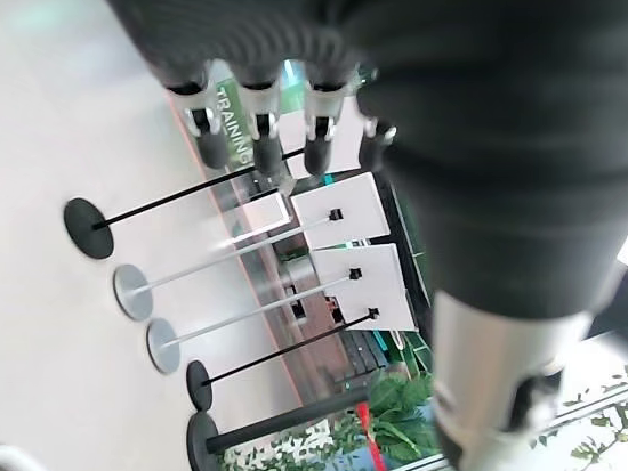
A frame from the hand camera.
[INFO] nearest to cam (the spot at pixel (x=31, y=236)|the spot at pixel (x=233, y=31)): the spot at pixel (x=233, y=31)
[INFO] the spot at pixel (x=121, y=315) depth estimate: 131.3 cm
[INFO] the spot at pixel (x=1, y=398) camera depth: 73.7 cm
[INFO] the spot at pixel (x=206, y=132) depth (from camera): 18.8 cm
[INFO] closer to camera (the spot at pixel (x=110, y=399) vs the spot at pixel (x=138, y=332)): the spot at pixel (x=110, y=399)
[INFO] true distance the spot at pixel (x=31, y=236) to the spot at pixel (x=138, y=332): 51.8 cm
